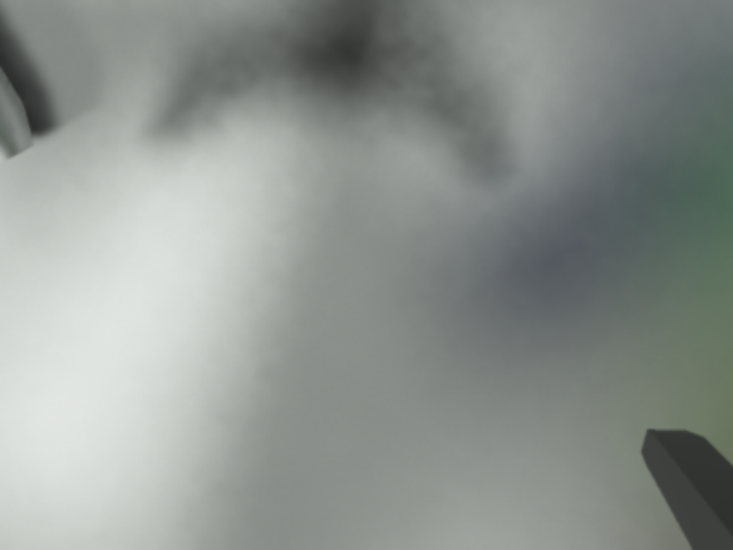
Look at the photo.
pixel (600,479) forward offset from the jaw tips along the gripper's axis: 0.052 meters.
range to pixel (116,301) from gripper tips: 0.070 meters.
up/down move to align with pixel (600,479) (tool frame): Down by 0.060 meters.
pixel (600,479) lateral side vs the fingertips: Right.
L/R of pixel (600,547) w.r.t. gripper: Right.
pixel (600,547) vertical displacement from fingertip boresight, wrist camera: Down by 0.082 meters.
